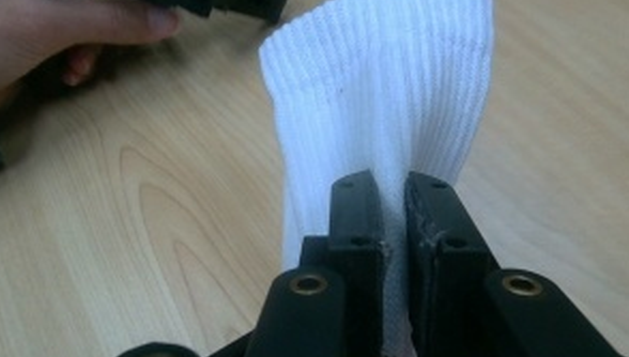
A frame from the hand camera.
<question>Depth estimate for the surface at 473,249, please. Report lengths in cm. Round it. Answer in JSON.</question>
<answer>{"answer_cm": 7}</answer>
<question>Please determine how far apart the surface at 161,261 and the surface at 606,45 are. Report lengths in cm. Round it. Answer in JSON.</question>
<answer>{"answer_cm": 25}</answer>
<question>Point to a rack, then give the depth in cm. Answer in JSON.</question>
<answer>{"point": null, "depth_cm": null}</answer>
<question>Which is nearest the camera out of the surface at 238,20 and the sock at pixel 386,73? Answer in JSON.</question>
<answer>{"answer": "sock at pixel 386,73"}</answer>
